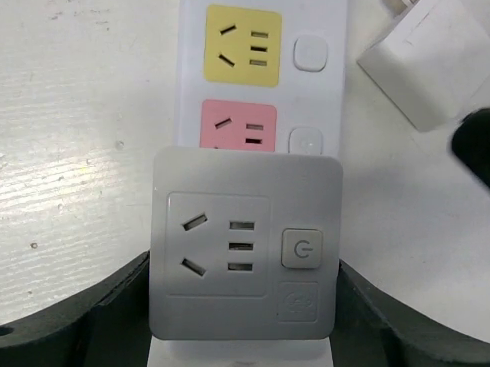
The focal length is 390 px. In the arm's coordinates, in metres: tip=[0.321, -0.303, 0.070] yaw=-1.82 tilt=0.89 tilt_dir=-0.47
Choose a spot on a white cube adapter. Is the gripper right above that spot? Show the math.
White cube adapter: pixel (242, 245)
Spot straight below the gripper: (245, 264)
Gap right in the picture ≈ -0.008 m
Gap up in the picture ≈ 0.009 m
Picture right, in the arm's axes = (cos(yaw), sin(yaw)) = (cos(-1.82), sin(-1.82)) = (-0.247, -0.969)
Picture up, in the arm's axes = (-sin(yaw), cos(yaw)) = (0.969, -0.247)
Move = gap right × picture right + gap up × picture up = -0.008 × (-0.247, -0.969) + 0.009 × (0.969, -0.247) = (0.011, 0.006) m
New position = tip + move = (0.321, -0.303) + (0.011, 0.006) = (0.332, -0.297) m
Length of the move = √(0.011² + 0.006²) = 0.013 m
Lined up (within 0.02 m)? 0.013 < 0.02, so yes
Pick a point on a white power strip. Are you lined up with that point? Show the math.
White power strip: pixel (333, 105)
Spot straight below the gripper: (245, 264)
Gap right in the picture ≈ 0.049 m
Gap up in the picture ≈ 0.071 m
Picture right, in the arm's axes = (cos(yaw), sin(yaw)) = (cos(-1.82), sin(-1.82)) = (-0.247, -0.969)
Picture up, in the arm's axes = (-sin(yaw), cos(yaw)) = (0.969, -0.247)
Move = gap right × picture right + gap up × picture up = 0.049 × (-0.247, -0.969) + 0.071 × (0.969, -0.247) = (0.057, -0.065) m
New position = tip + move = (0.321, -0.303) + (0.057, -0.065) = (0.378, -0.368) m
Length of the move = √(0.057² + (-0.065)²) = 0.086 m
Lined up (within 0.02 m)? 0.086 ≥ 0.02, so no
